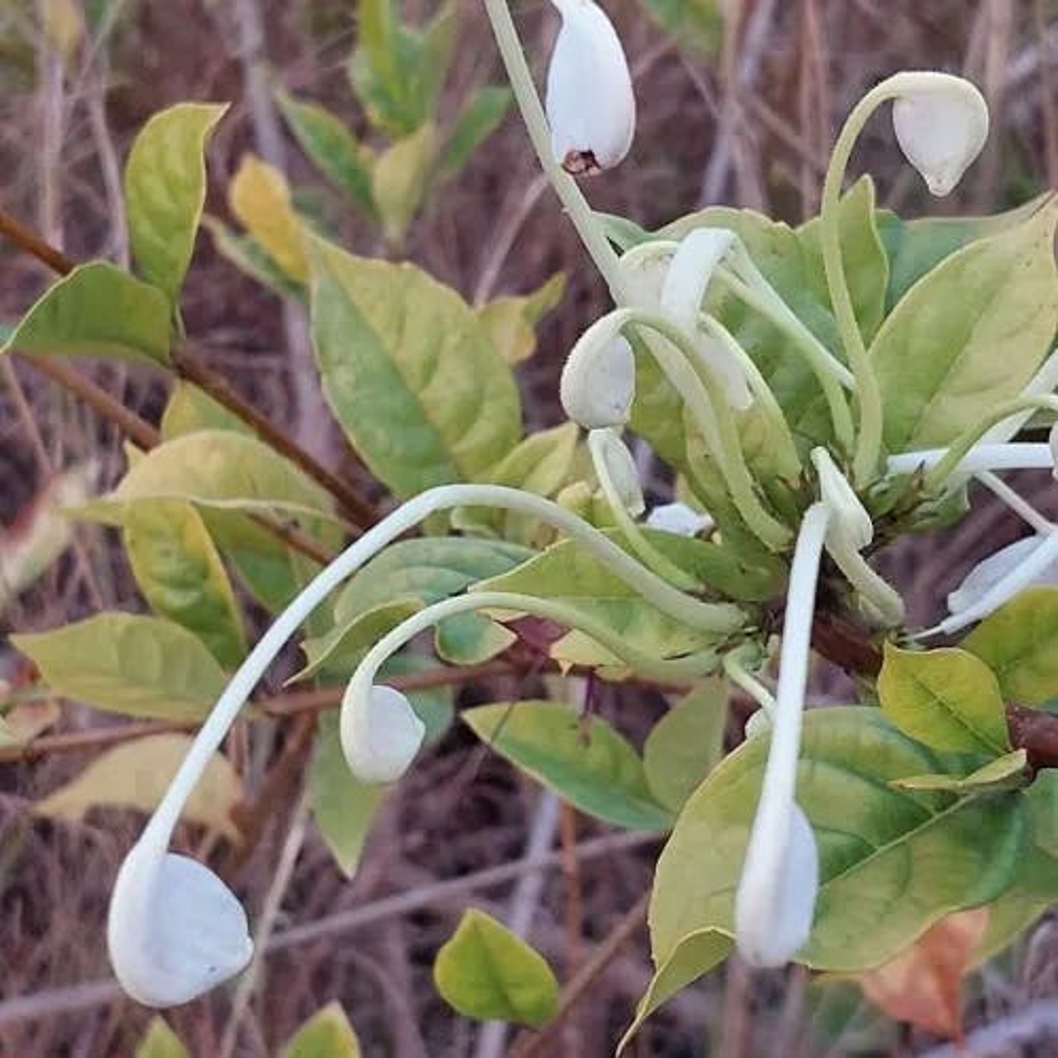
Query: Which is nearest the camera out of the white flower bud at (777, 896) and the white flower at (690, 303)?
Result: The white flower bud
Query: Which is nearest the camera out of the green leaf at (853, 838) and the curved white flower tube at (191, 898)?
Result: The curved white flower tube
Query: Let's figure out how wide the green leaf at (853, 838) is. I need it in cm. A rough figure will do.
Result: About 3 cm
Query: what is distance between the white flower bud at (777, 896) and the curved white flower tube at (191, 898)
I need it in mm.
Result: About 61 mm
